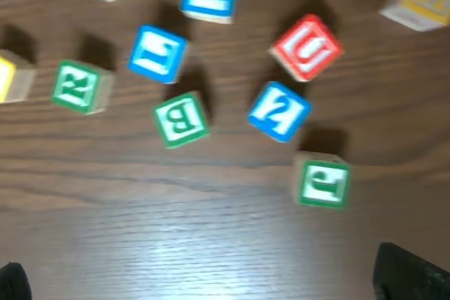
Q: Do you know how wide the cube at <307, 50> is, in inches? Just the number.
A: 1.3
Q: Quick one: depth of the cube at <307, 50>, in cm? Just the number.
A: 22.3
